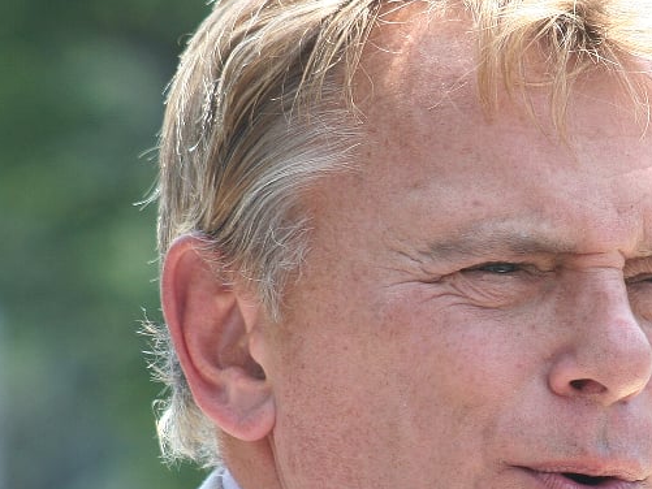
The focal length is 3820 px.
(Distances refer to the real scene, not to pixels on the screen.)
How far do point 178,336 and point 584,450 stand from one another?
24.2 inches

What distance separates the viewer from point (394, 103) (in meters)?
4.18

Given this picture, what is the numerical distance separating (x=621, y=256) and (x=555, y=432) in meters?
0.26

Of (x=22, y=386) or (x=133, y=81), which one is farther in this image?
(x=22, y=386)

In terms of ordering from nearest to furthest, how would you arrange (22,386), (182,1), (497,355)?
(497,355), (182,1), (22,386)

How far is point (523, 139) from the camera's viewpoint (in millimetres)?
4087

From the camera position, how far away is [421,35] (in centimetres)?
423

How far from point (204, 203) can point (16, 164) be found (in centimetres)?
1647

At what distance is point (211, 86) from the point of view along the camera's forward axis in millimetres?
4474

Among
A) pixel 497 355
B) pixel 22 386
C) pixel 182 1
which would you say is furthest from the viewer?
pixel 22 386

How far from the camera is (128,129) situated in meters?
21.9

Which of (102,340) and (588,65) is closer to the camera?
(588,65)

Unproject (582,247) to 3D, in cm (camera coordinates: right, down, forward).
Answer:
(27, 0, 408)

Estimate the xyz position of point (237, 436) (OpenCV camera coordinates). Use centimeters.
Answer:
(-10, 22, 430)

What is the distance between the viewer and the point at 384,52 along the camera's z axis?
4.24 m

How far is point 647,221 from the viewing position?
421 cm

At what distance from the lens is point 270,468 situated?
171 inches

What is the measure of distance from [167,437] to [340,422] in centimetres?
90

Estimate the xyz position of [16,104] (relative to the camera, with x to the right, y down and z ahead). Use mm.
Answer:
(-1646, -743, 20414)

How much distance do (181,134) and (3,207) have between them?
1803 cm

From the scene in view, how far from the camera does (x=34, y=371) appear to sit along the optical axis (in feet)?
184

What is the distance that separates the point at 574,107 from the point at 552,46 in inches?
3.0

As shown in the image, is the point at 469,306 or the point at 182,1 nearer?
the point at 469,306
